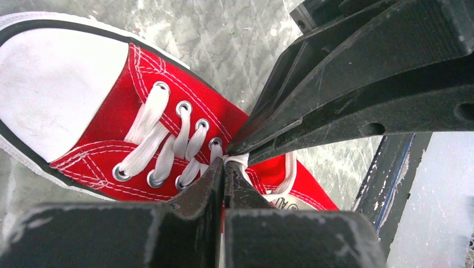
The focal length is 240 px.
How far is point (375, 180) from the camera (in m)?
0.33
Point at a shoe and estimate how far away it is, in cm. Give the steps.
Pixel: (117, 125)
Edge pixels: (61, 186), (138, 37)
Size in the image = √((138 - 61)² + (186 - 37)²) = 168 px
Physical size ≈ 8.2 cm
Depth = focal length · physical size / size in the image = 240 · 8.2 / 168 = 11.7 cm
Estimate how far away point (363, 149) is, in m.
0.31
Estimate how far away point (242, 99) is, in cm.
20.5
